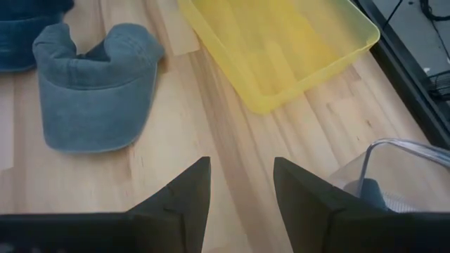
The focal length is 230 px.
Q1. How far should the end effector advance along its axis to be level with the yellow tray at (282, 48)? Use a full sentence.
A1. Projected onto the approach axis, the distance from the fingertips to the yellow tray at (282, 48) comes to 0.28 meters.

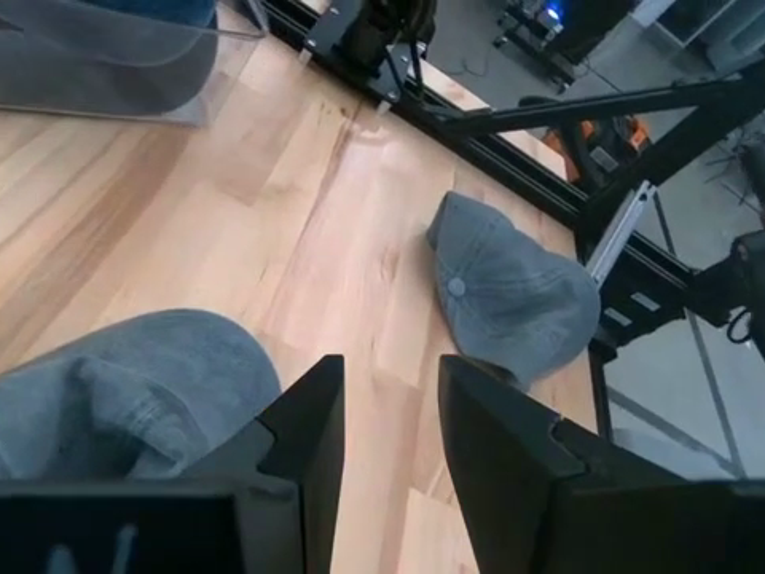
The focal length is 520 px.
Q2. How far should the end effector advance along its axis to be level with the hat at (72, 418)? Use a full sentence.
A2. Projected onto the approach axis, the distance from the fingertips to the hat at (72, 418) comes to 0.10 meters.

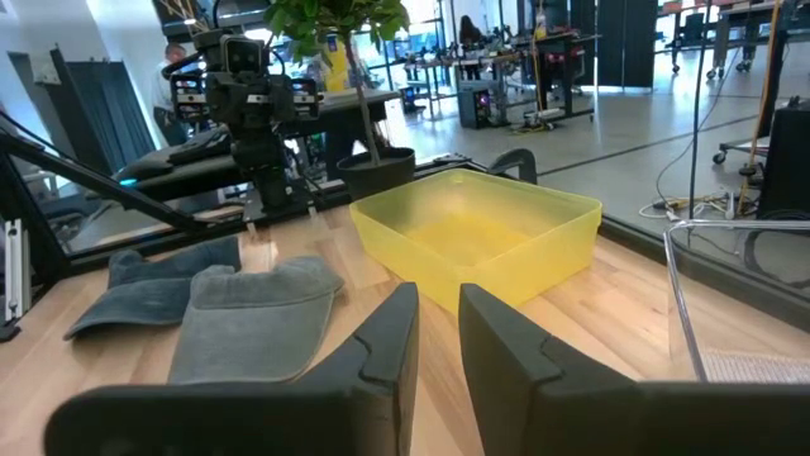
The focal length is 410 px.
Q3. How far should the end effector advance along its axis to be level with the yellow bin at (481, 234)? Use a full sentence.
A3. Projected onto the approach axis, the distance from the fingertips to the yellow bin at (481, 234) comes to 0.41 meters.

